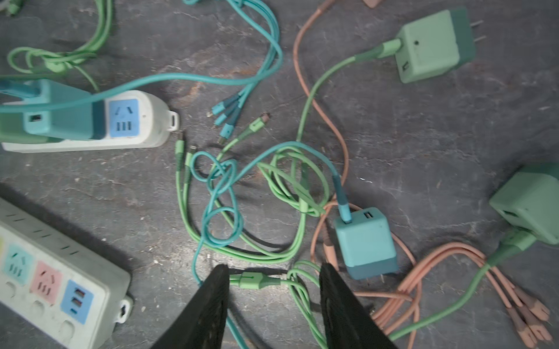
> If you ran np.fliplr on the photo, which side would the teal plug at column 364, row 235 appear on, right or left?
Left.
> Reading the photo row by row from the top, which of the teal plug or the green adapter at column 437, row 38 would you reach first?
The green adapter.
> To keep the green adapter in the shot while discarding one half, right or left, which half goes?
Left.
